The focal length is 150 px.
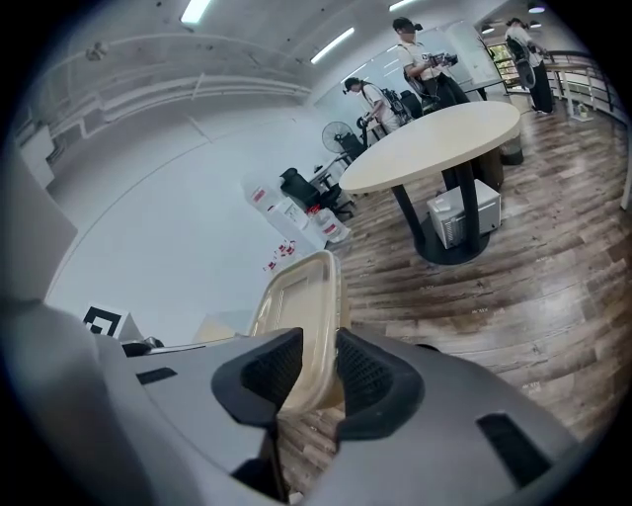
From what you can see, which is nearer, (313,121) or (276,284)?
(276,284)

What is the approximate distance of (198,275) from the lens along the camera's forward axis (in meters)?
1.270

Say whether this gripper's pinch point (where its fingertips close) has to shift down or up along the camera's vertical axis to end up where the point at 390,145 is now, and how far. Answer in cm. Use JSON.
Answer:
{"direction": "up", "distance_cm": 71.3}

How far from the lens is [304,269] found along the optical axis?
0.178m

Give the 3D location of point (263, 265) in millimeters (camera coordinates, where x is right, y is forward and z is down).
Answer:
(-646, 1778, 111)

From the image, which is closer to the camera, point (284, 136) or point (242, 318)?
point (242, 318)

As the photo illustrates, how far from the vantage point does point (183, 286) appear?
1.141 metres

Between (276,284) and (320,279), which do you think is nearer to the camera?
(320,279)

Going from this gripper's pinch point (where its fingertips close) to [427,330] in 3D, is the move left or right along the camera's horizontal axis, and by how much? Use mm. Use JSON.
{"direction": "right", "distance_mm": 643}

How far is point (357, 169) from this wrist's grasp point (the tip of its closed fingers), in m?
0.930

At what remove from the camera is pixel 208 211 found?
4.780 feet

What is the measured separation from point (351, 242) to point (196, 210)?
1842 millimetres

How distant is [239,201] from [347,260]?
4.995ft

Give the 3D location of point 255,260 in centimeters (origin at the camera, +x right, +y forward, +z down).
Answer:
(-72.7, 172.6, 5.0)

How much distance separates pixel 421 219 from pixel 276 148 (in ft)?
8.720

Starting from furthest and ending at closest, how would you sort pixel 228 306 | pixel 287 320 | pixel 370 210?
pixel 370 210 > pixel 228 306 > pixel 287 320

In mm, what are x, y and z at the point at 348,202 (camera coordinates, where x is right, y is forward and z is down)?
(563, 2558, -959)

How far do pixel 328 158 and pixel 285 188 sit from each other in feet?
6.893

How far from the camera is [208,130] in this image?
61.30 inches

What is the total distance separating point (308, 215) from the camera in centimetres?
213.6

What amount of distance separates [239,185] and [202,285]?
1331mm

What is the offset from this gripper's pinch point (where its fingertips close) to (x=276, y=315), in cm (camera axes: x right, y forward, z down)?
(-4.0, 6.2, 1.7)

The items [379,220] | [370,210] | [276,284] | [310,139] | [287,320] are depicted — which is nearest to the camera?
[287,320]

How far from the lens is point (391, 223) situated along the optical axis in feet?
5.001

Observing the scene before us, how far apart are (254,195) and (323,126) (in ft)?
13.458

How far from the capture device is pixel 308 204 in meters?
2.299

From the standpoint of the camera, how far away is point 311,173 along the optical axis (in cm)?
290.9
